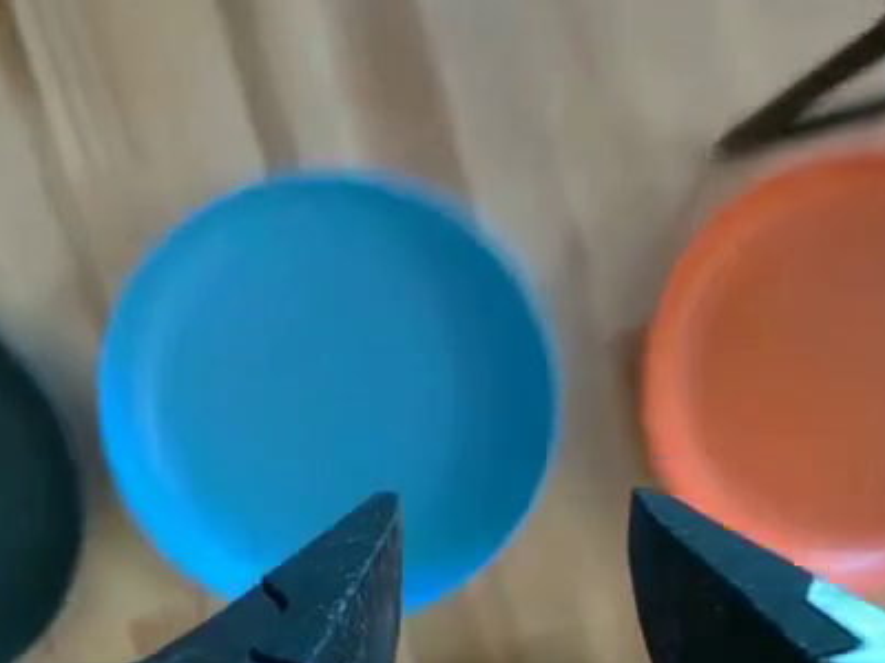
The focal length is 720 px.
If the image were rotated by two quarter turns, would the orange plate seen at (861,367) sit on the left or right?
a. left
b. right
a.
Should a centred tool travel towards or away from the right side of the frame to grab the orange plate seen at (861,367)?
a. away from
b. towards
b.
